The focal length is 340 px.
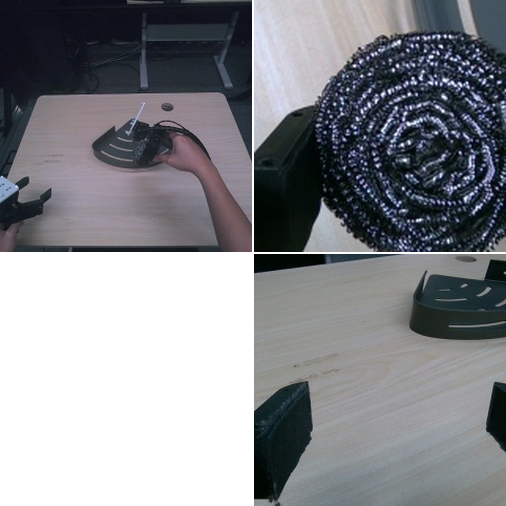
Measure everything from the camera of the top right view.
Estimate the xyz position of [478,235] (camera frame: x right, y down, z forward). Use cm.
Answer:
(2.0, 2.2, 7.1)

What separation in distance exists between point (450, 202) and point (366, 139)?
0.021m

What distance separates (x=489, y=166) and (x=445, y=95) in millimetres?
17

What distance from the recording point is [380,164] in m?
0.071

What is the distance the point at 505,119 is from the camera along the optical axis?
69 mm

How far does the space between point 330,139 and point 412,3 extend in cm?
14.9

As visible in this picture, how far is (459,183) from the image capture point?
0.225 ft

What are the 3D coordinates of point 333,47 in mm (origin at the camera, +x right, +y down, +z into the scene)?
(-28, -47, 204)

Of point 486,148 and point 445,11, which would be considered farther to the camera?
point 445,11

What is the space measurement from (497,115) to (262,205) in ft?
0.162

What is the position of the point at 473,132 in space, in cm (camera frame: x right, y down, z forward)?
(1.9, 0.1, 6.8)

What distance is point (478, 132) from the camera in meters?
0.068

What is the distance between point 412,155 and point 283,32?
16.3 centimetres

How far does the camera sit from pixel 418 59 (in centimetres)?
6.9

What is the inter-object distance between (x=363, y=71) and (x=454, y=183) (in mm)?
30

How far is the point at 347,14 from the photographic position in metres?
0.202

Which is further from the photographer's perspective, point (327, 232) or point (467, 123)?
point (327, 232)

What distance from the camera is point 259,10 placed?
0.673 ft

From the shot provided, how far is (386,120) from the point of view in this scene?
70mm

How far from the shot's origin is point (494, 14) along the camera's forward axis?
197 mm

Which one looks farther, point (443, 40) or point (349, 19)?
point (349, 19)
